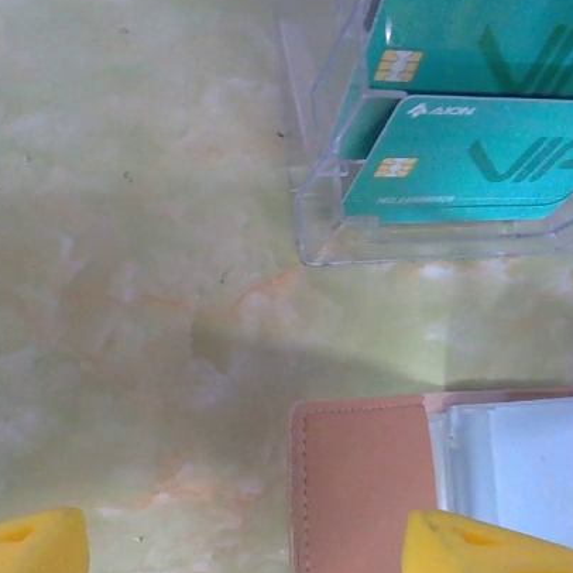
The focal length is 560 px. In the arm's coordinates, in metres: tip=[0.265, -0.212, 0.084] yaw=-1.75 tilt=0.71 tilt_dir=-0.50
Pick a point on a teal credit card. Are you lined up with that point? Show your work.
Teal credit card: at (515, 43)
Spot straight below the gripper: (182, 464)
Offset right in the image ~ 0.075 m
Offset up in the image ~ 0.110 m
Image right, in the arm's axes = (cos(yaw), sin(yaw)) = (cos(-1.75), sin(-1.75)) = (-0.178, -0.984)
Image up, in the arm's axes = (-sin(yaw), cos(yaw)) = (0.984, -0.178)
Move = offset right * image right + offset up * image up = 0.075 * (-0.178, -0.984) + 0.110 * (0.984, -0.178) = (0.095, -0.093) m
Target = tip + move = (0.265, -0.212) + (0.095, -0.093) = (0.360, -0.305) m
Length of the move = sqrt(0.095**2 + (-0.093)**2) = 0.133 m
Lined up (within 0.02 m)? 0.133 >= 0.02, so no
